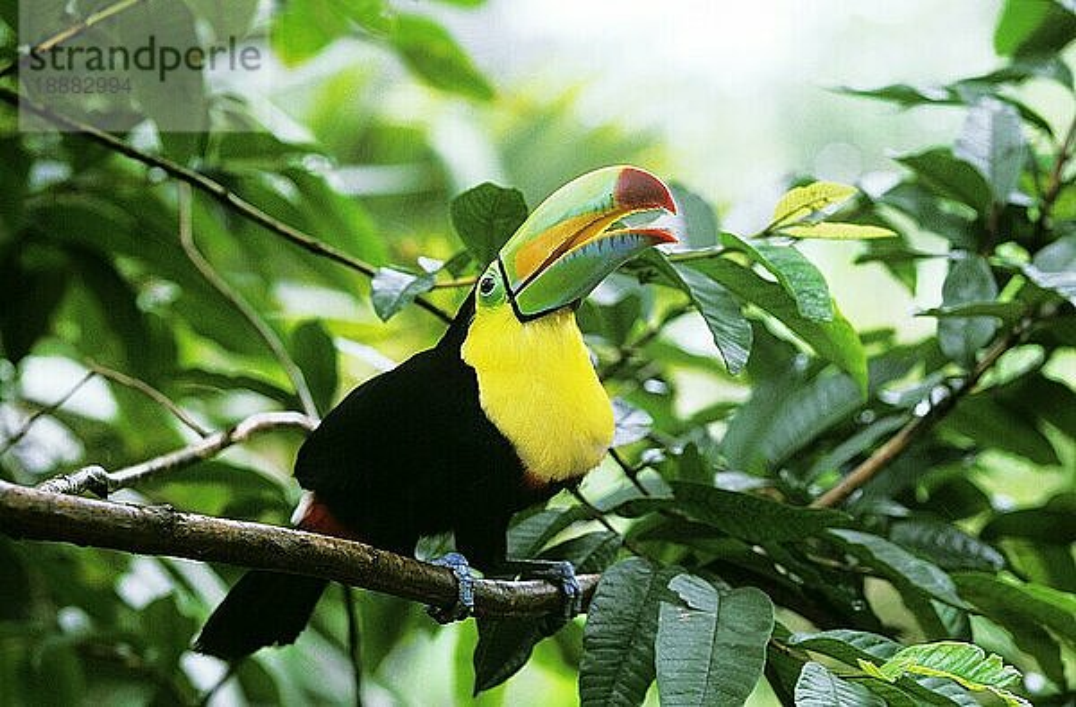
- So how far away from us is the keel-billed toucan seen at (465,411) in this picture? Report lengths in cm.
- Around 137.7 cm
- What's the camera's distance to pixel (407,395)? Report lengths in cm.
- Around 139.8 cm
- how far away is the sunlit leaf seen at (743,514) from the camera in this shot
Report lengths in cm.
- Around 139.9 cm
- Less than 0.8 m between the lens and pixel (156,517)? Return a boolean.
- False
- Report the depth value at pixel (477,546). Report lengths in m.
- Around 1.434 m
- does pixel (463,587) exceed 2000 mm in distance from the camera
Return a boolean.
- False
